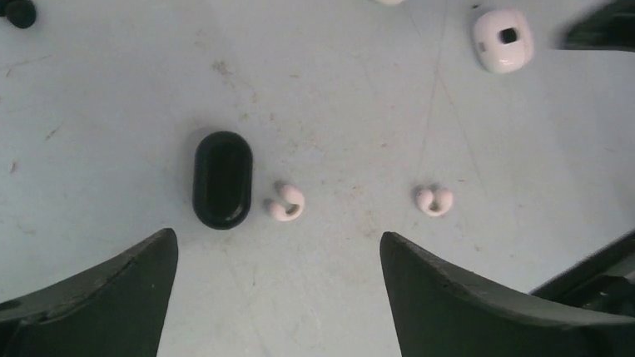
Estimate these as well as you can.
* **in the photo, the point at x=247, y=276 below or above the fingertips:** below
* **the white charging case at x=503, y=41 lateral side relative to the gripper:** right
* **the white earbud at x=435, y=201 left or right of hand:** right
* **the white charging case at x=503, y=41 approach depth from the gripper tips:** 21 centimeters
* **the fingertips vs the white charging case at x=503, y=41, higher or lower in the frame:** lower
